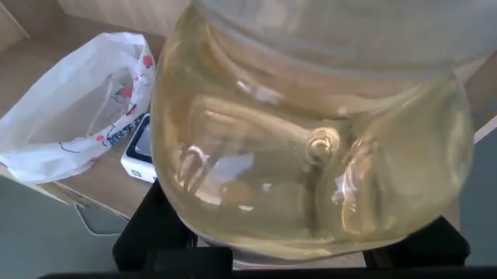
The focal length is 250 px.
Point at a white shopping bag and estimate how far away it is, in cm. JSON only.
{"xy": [81, 108], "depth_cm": 57.2}
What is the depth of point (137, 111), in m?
0.515
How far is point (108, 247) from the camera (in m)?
1.109
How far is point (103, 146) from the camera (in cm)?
49.7
